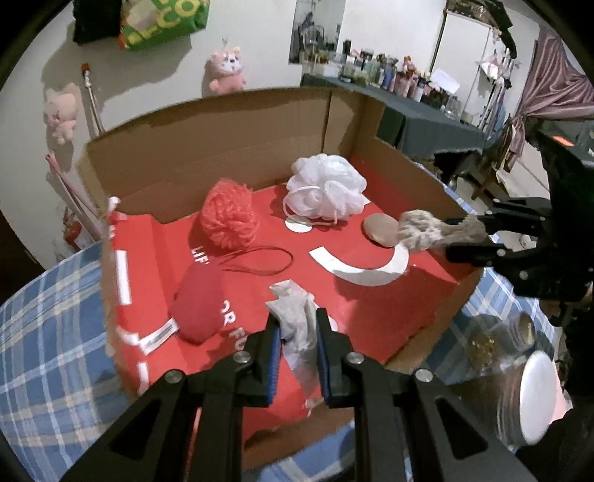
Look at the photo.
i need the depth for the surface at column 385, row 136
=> 28.5 inches.
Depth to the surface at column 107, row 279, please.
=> 5.0 inches.
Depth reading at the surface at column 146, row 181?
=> 7.6 inches.
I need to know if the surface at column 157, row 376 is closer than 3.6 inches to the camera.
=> No.
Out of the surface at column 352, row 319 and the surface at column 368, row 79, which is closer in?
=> The surface at column 352, row 319.
